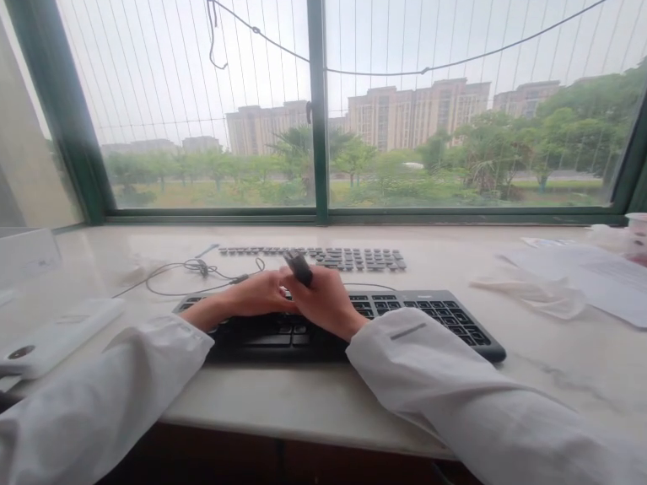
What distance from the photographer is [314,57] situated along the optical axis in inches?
26.62

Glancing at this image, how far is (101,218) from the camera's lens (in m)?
1.071

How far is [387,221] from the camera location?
3.057 ft

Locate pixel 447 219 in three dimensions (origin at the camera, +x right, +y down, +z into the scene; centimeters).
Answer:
(42.9, -10.6, 92.4)

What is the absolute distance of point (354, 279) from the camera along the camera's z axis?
1.731 ft

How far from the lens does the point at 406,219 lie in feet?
3.056

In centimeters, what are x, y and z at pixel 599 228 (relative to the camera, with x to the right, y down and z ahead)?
(68.2, -4.8, 68.5)

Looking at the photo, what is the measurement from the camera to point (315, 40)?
25.53 inches

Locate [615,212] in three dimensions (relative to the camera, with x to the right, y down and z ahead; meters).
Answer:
(0.913, -0.126, 0.860)

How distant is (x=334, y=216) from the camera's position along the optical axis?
3.008 ft

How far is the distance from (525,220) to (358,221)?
1.793 ft

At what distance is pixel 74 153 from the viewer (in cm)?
89.4

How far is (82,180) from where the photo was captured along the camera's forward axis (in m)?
0.961

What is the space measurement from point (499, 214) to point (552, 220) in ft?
0.525
